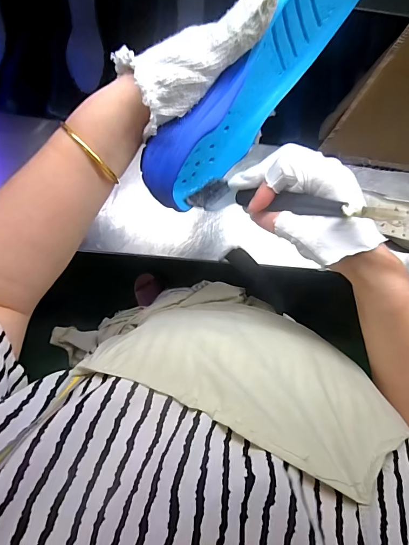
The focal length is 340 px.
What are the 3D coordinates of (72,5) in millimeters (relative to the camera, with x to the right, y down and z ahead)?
(-243, -499, 633)

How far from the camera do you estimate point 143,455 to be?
18.8cm

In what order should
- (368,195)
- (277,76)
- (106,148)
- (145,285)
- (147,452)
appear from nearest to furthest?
(147,452), (106,148), (277,76), (368,195), (145,285)

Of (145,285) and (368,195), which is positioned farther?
(145,285)

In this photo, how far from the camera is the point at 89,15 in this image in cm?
64.1

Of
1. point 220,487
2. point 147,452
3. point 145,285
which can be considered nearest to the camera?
point 220,487

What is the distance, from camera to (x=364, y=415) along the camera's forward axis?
0.230 m

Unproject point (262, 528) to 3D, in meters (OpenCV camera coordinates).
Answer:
(0.028, 0.119, 0.160)

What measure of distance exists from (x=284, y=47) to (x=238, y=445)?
0.997 feet

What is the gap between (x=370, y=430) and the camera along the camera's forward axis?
21.7cm

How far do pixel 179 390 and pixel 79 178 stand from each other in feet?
0.562

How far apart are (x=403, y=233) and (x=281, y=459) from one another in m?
0.575

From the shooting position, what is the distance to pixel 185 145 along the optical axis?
10.25 inches

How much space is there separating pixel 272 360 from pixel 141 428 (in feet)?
0.345

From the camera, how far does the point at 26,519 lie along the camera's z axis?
0.528ft

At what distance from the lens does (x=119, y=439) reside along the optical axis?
195 mm

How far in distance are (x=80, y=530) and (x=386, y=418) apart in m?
0.197

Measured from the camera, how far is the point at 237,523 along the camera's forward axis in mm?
155

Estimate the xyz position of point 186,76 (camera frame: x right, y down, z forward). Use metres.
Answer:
(-0.011, -0.138, 0.233)

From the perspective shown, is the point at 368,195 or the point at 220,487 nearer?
the point at 220,487

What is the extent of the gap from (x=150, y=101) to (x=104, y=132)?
0.041 meters

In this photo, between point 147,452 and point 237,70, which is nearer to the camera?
point 147,452

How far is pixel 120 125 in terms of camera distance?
0.253 metres
